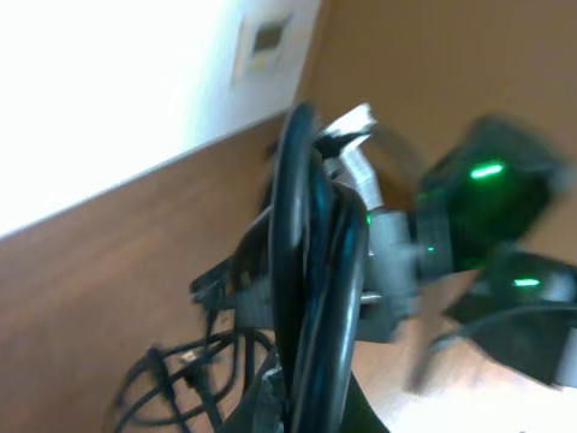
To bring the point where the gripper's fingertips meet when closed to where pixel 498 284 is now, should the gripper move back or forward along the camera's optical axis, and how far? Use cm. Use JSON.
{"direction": "forward", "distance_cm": 14.3}

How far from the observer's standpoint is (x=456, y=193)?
0.236 metres

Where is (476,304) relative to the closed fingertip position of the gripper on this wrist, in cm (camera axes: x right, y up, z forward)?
(11.7, -2.3, 15.0)

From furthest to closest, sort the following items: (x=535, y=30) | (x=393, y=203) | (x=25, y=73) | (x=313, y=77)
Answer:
(x=313, y=77), (x=393, y=203), (x=535, y=30), (x=25, y=73)

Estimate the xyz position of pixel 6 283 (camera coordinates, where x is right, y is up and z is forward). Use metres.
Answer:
(-0.375, -0.089, 0.541)

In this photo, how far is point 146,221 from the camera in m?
0.663

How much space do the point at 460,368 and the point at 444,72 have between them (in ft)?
1.759

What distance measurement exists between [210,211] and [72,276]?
23.9 centimetres

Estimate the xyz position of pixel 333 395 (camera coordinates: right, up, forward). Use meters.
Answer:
(0.007, -0.028, 0.061)

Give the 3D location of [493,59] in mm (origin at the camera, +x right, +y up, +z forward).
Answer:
(362, 277, 663)

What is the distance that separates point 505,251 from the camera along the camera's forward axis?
0.772ft

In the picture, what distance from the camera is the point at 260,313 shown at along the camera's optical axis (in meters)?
0.183

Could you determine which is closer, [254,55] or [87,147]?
[87,147]

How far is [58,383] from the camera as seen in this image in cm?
47.4

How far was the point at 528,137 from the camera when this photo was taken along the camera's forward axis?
0.235m

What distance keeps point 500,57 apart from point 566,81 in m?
0.113

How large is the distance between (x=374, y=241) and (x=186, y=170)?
24.90 inches

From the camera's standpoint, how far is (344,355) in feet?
0.215

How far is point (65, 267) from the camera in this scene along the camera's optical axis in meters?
0.575

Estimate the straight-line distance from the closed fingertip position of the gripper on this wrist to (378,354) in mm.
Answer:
549

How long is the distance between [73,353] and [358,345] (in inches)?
15.35

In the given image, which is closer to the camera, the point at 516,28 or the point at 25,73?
the point at 25,73

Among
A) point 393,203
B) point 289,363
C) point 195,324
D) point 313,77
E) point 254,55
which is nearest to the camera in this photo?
point 289,363

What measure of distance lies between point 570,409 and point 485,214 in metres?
0.600

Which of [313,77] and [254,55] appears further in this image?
[313,77]

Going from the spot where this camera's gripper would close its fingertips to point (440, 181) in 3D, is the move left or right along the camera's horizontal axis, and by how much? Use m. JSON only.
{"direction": "right", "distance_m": 0.094}

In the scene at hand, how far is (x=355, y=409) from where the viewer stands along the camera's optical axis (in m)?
0.060
